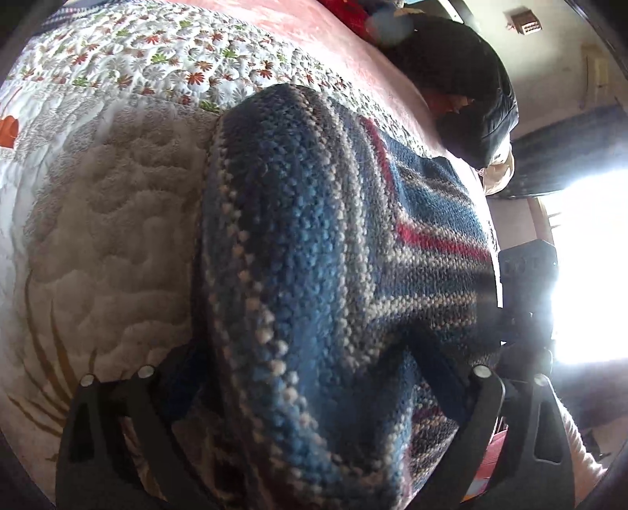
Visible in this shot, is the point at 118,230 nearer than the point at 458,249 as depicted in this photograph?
Yes

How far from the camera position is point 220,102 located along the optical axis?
0.121 m

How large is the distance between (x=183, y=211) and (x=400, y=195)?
112 mm

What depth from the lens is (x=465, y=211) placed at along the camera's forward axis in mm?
166

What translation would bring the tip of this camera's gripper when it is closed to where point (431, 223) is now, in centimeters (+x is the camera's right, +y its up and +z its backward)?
(7.0, 5.5, -0.1)

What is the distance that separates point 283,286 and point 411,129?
0.424 m

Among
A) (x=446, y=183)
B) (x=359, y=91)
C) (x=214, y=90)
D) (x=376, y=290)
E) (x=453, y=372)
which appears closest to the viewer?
(x=453, y=372)

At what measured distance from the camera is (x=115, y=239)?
7.9cm

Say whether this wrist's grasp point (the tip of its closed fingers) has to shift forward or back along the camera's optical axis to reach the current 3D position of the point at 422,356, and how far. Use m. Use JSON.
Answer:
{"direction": "back", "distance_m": 0.043}

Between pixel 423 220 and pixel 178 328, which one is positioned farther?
pixel 423 220

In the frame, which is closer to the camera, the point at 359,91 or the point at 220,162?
the point at 220,162

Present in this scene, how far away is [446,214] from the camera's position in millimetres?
148

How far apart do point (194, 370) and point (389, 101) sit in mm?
439

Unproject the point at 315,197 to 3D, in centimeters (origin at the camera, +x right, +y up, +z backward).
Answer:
(0.0, 1.9, -7.4)

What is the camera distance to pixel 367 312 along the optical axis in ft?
0.282

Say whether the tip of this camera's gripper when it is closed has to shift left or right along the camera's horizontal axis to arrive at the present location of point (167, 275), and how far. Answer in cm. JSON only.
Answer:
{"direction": "left", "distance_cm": 6.7}

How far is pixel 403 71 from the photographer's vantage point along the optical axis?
0.483 metres

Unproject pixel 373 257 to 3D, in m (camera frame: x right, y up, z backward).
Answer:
(0.023, 0.000, -0.093)

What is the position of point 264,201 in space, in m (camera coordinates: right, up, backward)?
(-0.015, 0.017, -0.069)

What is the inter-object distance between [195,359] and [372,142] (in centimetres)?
13.2

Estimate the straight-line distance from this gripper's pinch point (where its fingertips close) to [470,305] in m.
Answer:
0.101

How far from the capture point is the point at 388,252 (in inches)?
3.96

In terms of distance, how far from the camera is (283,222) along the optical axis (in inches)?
2.68

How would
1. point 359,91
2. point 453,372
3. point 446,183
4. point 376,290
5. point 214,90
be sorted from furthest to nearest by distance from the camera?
point 359,91 → point 446,183 → point 214,90 → point 376,290 → point 453,372

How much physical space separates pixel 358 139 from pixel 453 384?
0.372 ft

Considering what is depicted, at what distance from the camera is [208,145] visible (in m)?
0.115

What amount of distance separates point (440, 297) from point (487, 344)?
67 millimetres
